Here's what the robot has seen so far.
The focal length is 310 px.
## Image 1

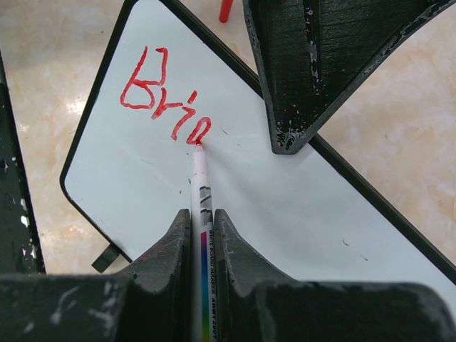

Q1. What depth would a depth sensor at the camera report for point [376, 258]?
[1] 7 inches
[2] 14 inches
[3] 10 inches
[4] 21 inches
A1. 1

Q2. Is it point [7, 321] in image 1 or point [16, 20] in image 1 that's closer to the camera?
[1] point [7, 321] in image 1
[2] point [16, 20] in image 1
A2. 1

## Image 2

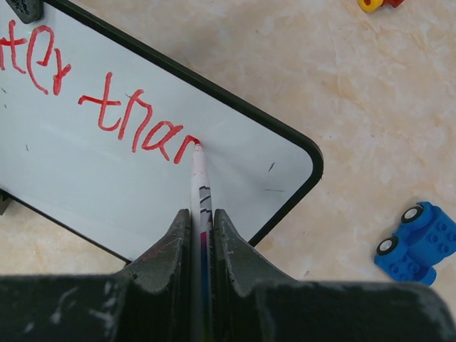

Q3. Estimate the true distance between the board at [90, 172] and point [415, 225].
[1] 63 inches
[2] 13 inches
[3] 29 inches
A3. 2

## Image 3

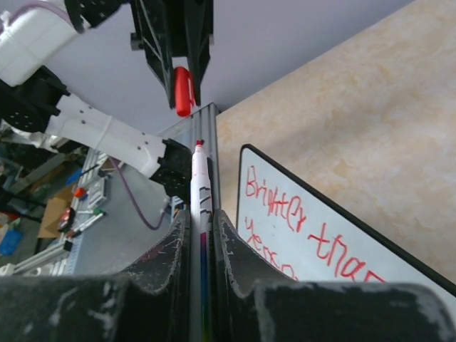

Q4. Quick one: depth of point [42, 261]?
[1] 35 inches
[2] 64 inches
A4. 1

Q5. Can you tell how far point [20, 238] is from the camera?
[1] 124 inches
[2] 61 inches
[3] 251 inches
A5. 1

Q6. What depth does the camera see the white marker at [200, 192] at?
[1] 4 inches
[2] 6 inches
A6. 2

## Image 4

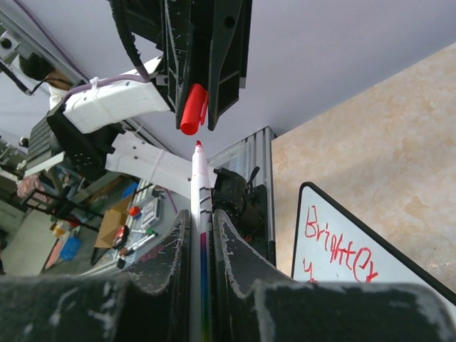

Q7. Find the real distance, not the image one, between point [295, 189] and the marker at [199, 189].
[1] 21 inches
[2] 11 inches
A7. 1

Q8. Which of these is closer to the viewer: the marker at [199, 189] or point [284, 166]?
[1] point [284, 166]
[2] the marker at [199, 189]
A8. 2

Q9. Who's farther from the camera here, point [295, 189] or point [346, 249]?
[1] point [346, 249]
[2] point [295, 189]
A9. 2

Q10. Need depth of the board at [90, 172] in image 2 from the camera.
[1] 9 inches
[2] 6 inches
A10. 1

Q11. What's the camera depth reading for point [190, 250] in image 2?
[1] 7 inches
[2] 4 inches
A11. 2

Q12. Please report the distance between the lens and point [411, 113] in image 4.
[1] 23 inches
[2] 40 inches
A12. 1

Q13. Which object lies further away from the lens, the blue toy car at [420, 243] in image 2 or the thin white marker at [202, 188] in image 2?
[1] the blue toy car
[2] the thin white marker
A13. 1

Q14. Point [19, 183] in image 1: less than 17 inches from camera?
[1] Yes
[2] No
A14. 1

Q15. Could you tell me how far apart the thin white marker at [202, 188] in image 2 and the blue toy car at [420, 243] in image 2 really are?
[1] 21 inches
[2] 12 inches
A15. 2

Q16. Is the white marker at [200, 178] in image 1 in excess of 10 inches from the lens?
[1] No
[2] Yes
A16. 1

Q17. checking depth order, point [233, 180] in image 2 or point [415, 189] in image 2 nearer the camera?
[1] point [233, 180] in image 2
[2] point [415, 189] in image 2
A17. 1

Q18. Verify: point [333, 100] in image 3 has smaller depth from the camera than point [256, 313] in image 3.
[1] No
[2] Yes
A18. 1

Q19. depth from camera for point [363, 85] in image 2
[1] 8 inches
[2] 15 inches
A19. 2

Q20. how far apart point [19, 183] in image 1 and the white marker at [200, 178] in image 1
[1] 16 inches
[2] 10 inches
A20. 2

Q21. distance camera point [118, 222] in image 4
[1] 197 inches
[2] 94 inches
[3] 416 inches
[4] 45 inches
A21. 2

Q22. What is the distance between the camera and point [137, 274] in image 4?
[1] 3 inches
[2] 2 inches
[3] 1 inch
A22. 1

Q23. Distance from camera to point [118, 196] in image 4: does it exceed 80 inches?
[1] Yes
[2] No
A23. 1

